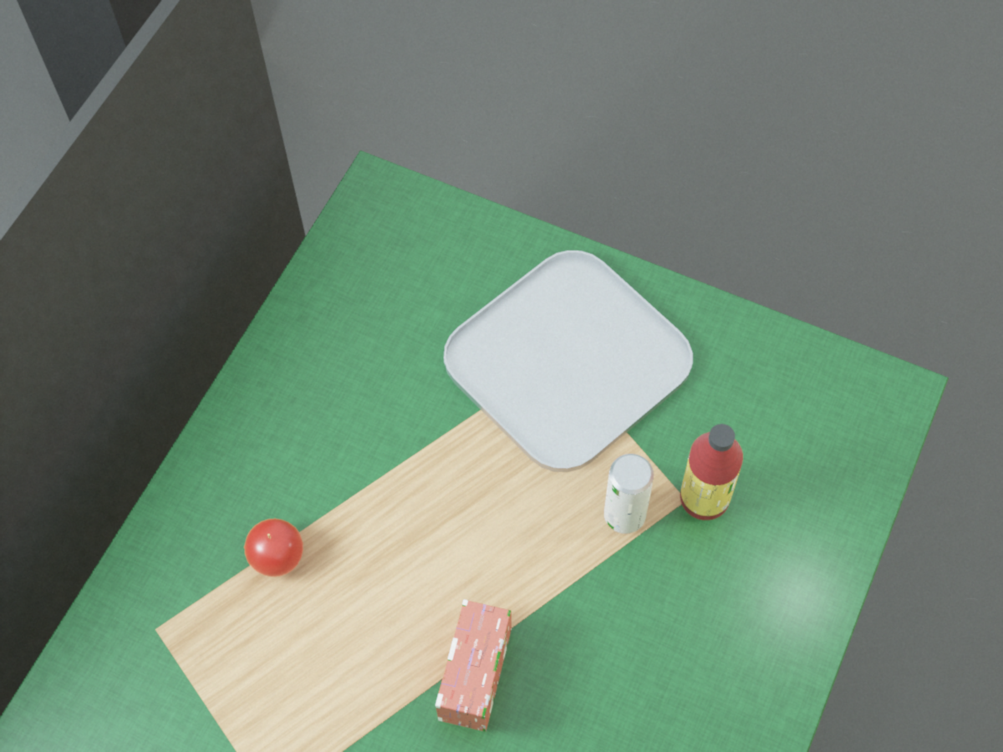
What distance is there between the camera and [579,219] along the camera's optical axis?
10.366 ft

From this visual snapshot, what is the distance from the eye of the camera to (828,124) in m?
3.269

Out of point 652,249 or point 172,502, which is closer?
point 172,502

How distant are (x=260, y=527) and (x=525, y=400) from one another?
1.275 ft

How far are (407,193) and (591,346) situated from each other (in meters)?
0.361

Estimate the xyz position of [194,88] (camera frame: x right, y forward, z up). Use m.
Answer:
(-0.401, 1.925, 0.375)

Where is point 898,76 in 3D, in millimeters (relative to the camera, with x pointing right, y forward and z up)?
(897, 3331, 677)

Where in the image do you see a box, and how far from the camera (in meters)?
(474, 665), 1.716 meters

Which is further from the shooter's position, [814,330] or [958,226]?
[958,226]

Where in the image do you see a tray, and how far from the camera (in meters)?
[567, 360], 1.977 meters

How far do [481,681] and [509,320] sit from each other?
0.525m

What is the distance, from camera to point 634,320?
200.5 cm

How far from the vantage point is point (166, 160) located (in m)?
1.930

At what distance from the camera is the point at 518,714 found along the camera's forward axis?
5.770 feet

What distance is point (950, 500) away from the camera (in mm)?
2846

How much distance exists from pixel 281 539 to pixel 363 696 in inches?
8.42

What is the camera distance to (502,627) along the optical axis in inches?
68.41

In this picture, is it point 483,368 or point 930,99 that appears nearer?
point 483,368

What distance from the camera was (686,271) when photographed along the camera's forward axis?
3095 mm
